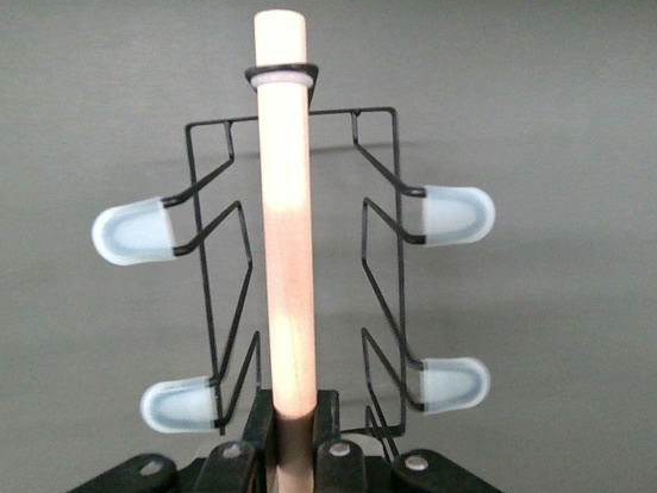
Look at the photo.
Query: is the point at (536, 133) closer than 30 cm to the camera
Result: no
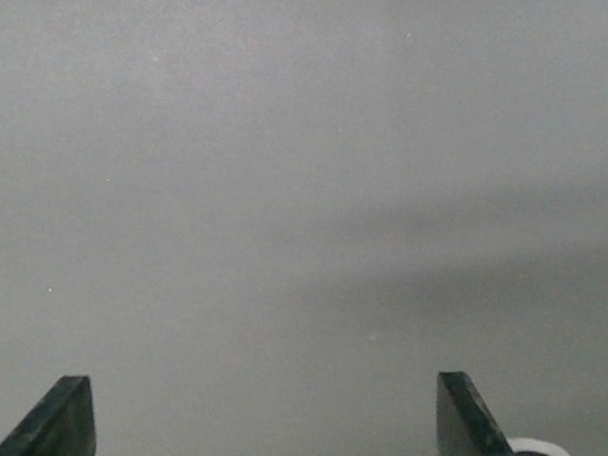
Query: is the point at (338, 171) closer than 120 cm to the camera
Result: yes
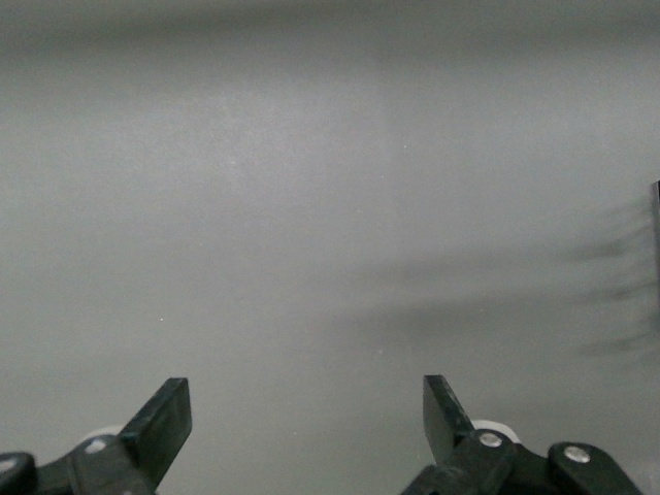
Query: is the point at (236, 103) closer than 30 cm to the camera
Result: no
